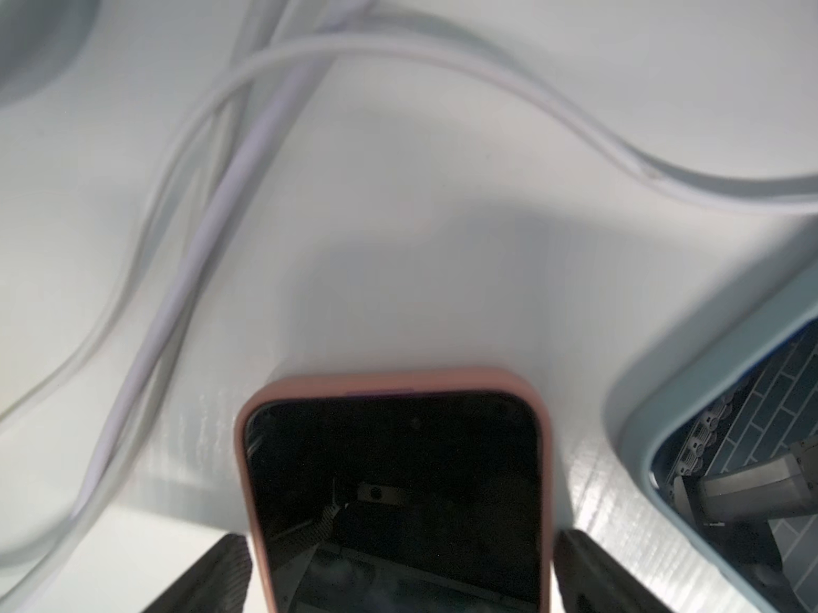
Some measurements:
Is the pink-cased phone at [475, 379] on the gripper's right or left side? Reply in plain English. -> From the hand's current position, the pink-cased phone at [475, 379] is to the right.
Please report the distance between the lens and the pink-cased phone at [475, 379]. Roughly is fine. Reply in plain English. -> In camera coordinates, the pink-cased phone at [475, 379] has a depth of 8cm.
